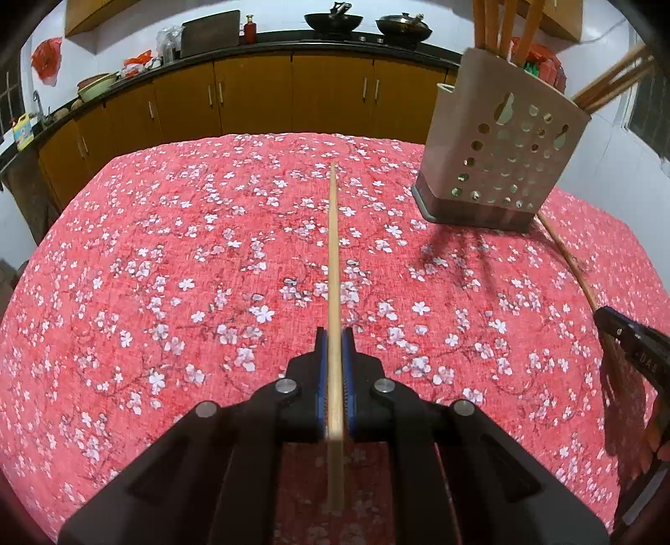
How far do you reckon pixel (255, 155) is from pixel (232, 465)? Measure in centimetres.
Roughly 28.2cm.
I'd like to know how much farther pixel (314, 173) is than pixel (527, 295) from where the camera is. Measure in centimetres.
Roughly 7.7cm.
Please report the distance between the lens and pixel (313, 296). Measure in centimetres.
Roughly 14.8cm.
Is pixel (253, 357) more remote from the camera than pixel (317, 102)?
No.
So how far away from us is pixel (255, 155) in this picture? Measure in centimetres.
Roughly 25.5cm.
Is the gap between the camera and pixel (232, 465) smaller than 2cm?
No.
